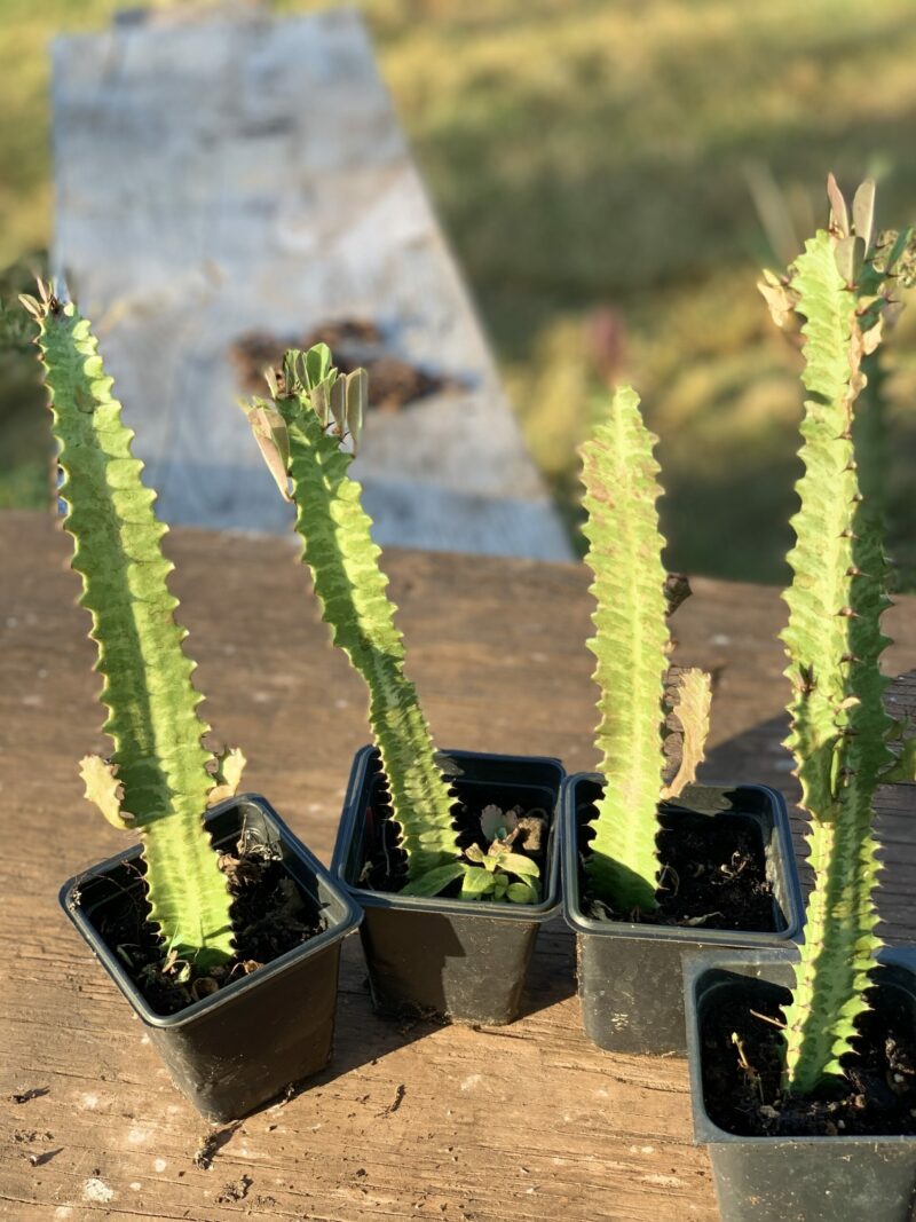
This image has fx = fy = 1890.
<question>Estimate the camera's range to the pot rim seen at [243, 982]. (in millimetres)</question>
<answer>~572 mm</answer>
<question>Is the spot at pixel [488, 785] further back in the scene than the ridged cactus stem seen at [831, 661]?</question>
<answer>yes</answer>
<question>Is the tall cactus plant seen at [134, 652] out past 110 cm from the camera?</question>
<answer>no</answer>
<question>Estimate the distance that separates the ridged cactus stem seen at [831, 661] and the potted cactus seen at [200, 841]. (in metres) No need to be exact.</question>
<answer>~0.20 m</answer>
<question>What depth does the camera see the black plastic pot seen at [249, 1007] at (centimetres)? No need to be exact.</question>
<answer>~58 cm</answer>
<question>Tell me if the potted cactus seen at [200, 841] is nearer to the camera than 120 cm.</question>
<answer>yes</answer>
